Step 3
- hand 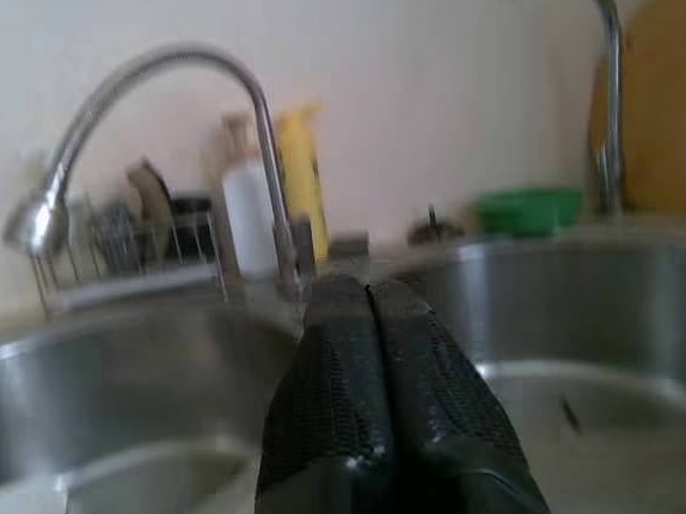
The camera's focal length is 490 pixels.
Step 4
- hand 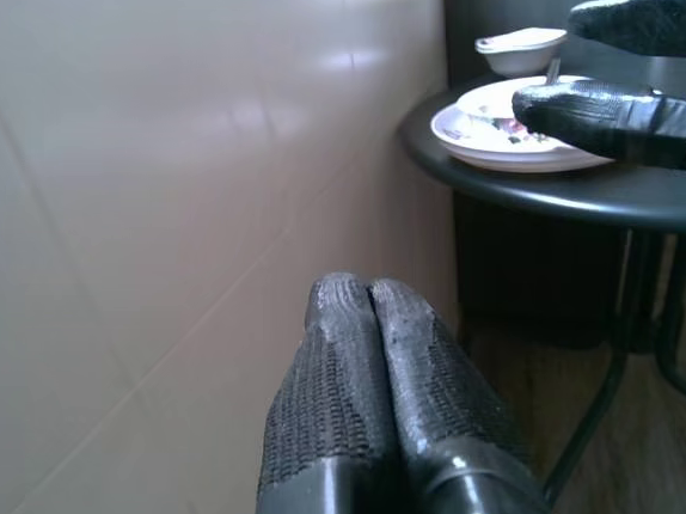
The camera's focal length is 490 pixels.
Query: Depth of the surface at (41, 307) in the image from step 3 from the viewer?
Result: 54.4cm
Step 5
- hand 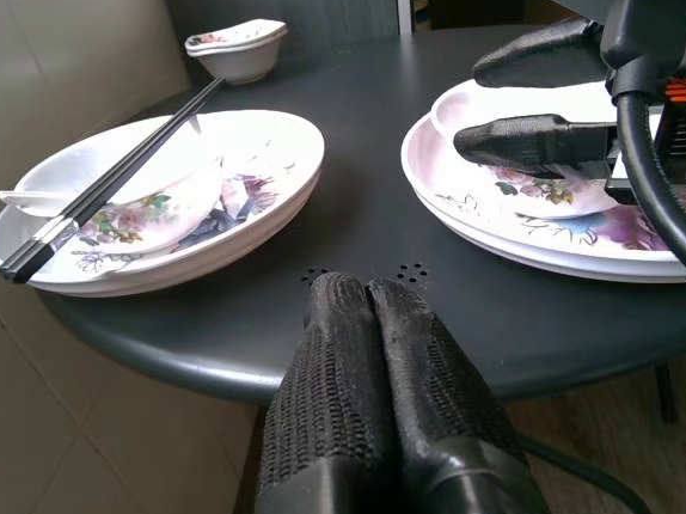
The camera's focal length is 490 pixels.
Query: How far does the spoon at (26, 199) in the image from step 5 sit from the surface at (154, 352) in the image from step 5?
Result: 11.1cm
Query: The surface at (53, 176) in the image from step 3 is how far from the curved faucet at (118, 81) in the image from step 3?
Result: 9.5cm
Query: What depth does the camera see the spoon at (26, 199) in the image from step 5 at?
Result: 25.1cm
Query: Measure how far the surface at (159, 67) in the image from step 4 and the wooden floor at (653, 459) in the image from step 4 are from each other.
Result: 103.8cm
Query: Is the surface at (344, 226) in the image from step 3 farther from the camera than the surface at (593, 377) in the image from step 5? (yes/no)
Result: yes
